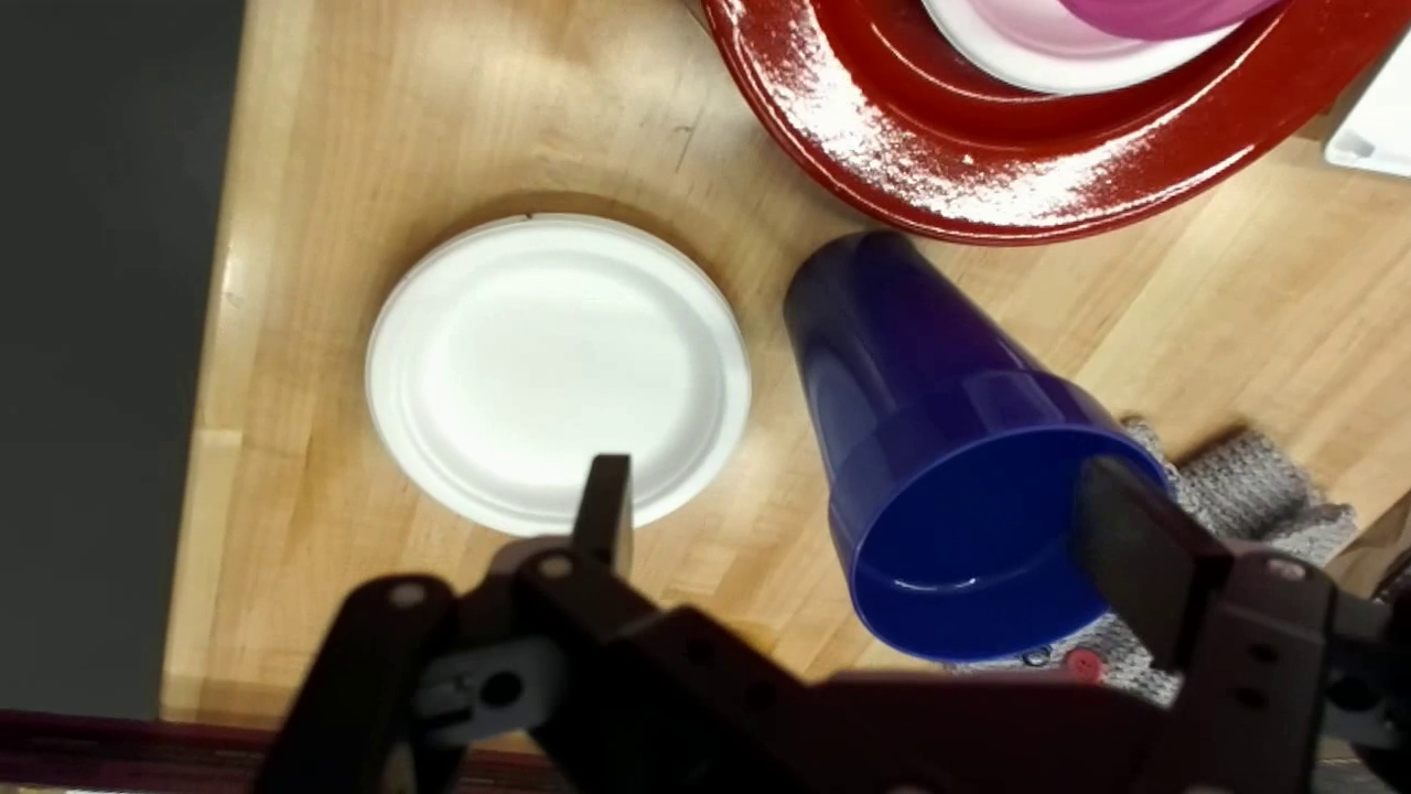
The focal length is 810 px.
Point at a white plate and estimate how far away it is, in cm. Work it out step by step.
Position in the image: (551, 376)
Edges: (365, 392), (746, 355)
Size in pixels = √((746 - 365)² + (392 - 355)²) = 383 px
Real size ≈ 15.2 cm
Distance = focal length · real size / size in pixels = 810 · 15.2 / 383 = 32.1 cm
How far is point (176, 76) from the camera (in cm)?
87.3
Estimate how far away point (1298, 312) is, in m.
0.369
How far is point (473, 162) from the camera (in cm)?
29.2
